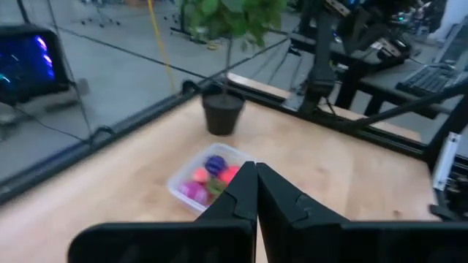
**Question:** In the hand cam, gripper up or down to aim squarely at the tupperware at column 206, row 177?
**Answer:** Down.

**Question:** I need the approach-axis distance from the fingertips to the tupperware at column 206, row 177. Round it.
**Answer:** 12 inches.

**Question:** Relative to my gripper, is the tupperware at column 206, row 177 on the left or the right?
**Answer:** Left.

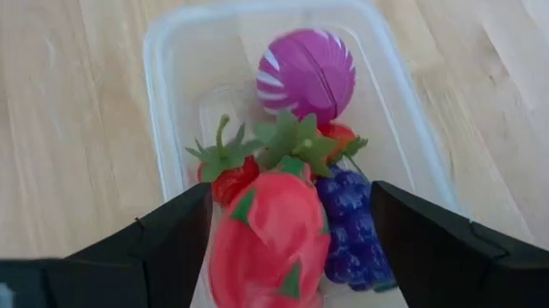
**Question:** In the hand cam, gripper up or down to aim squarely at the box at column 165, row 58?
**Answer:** Up.

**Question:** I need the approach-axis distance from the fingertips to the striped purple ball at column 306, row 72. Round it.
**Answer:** 2 inches.

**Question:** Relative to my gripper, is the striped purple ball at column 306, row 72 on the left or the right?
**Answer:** Right.

